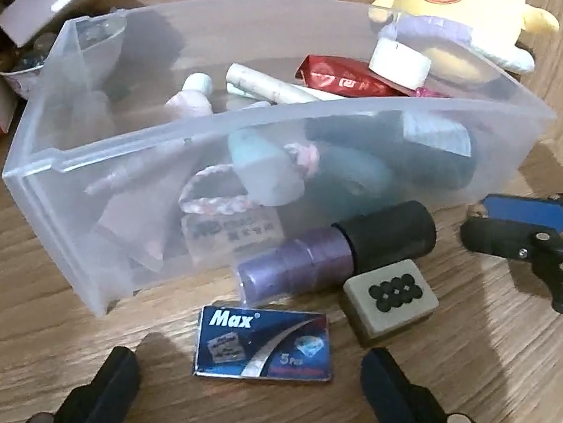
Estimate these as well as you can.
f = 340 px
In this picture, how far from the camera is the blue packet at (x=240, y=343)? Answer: 0.120 m.
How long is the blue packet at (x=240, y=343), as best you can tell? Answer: 0.048 m.
